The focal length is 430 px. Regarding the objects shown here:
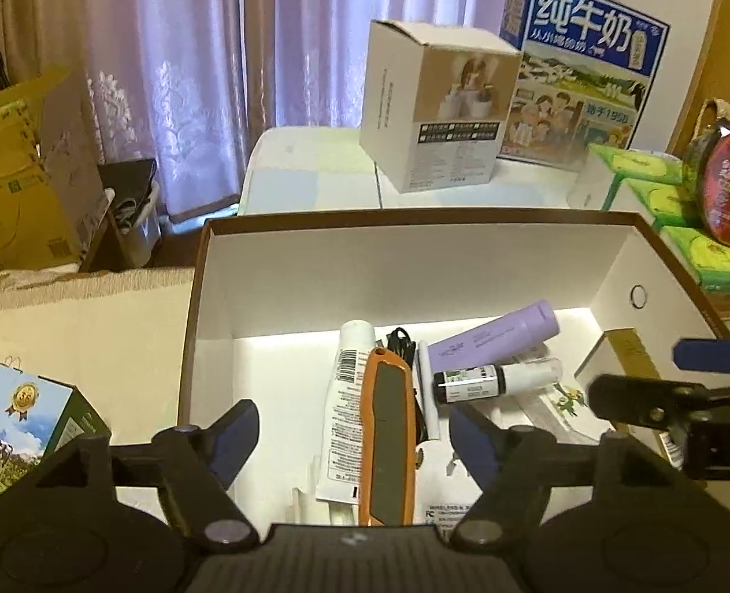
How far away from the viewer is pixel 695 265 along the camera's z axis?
309 millimetres

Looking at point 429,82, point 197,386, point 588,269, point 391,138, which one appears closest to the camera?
point 197,386

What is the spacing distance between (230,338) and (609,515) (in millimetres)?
299

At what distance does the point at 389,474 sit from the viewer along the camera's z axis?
222mm

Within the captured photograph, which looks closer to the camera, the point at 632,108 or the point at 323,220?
the point at 323,220

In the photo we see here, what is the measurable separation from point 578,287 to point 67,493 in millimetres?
397

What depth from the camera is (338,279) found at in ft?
0.99

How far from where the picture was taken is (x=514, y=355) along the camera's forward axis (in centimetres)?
29.1

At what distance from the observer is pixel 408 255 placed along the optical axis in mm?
298

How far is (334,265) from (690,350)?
234 mm

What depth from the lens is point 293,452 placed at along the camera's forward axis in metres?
0.27

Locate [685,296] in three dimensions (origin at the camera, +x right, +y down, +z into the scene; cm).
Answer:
(24.6, -0.1, 26.5)

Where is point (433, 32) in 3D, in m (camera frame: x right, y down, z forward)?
(0.075, -0.286, 0.400)

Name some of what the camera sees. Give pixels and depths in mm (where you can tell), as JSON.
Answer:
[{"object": "orange utility knife", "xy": [388, 438], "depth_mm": 238}, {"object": "black cord", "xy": [401, 340]}, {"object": "purple tube", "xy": [494, 337], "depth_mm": 296}, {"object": "dark bottle", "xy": [469, 384], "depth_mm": 279}, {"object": "white tube", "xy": [347, 398], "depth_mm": 273}, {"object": "brown-rimmed box", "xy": [206, 295], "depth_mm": 232}]

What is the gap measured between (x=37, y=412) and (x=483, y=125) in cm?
64.5

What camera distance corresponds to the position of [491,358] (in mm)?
292

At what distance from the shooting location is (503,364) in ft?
0.95

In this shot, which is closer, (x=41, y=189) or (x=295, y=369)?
(x=295, y=369)
